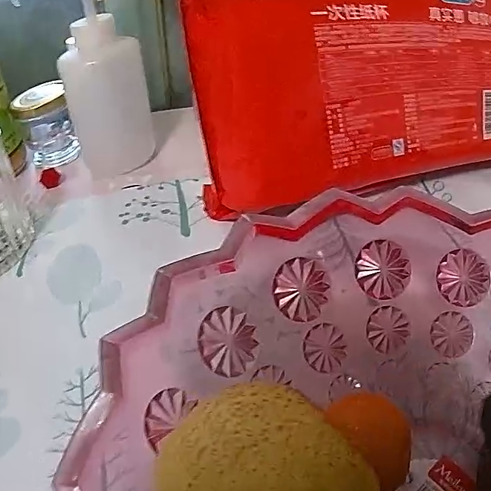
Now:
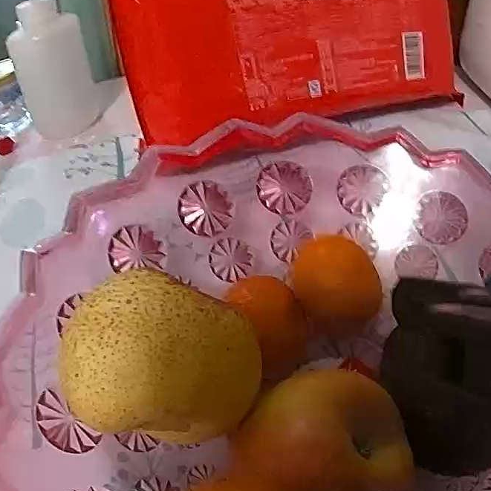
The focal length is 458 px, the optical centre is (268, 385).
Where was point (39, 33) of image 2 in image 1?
[95, 56]
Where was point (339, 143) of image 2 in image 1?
[440, 222]
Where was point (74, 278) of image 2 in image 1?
[160, 370]
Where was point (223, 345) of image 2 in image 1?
[362, 487]
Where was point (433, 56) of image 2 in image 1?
out of view
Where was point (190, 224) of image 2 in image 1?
[285, 307]
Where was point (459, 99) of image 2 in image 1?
out of view
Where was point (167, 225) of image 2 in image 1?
[260, 307]
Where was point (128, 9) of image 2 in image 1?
[207, 41]
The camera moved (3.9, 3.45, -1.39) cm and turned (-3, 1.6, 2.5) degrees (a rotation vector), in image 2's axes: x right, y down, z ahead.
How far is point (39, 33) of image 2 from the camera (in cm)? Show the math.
In image 1: (95, 56)
Lens distortion: too large to triangulate
Depth ≈ 23.6 cm
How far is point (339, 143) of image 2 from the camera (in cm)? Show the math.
In image 1: (440, 222)
Lens distortion: too large to triangulate
Depth ≈ 21.8 cm
